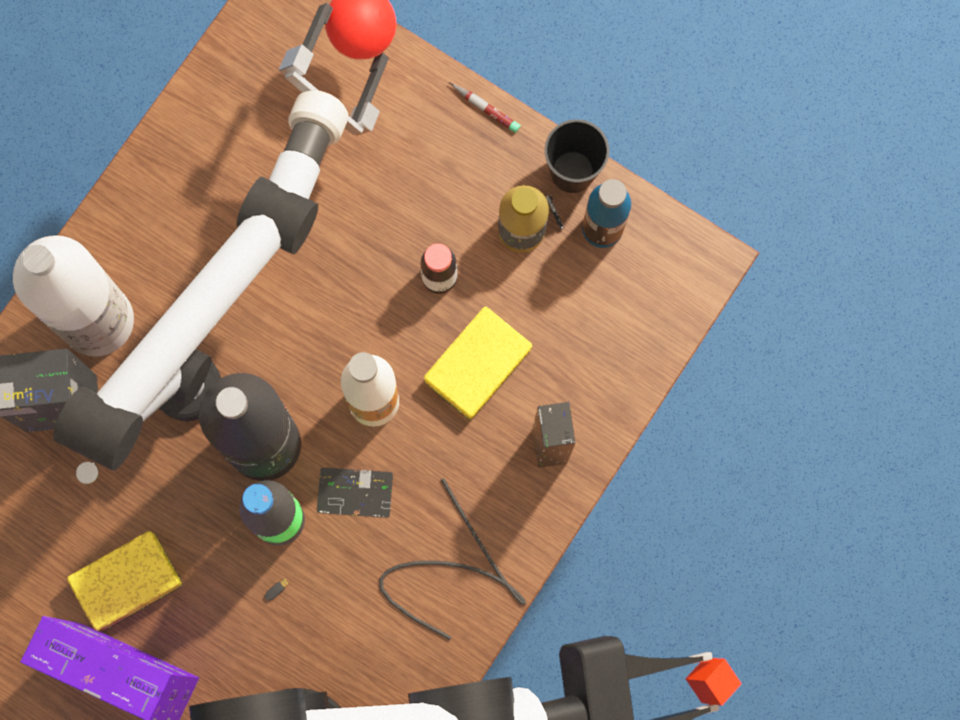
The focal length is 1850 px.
(1) Please compute the straight-line distance between the spot at (289, 437) and the plug @ (276, 589). Use metres. Just the number.
Solution: 0.21
(2) What depth would a depth sensor at the camera report for the spot at (289, 437) (metres)? Just the number.
Solution: 2.05
(3) Next, the distance between the box @ (109, 670) and the spot at (43, 554). Use metres. Just the number.
Solution: 0.28
(4) Between the bottle @ (606, 214) and the sponge @ (477, 363), how far is it (metres)? Just the number.
Solution: 0.23
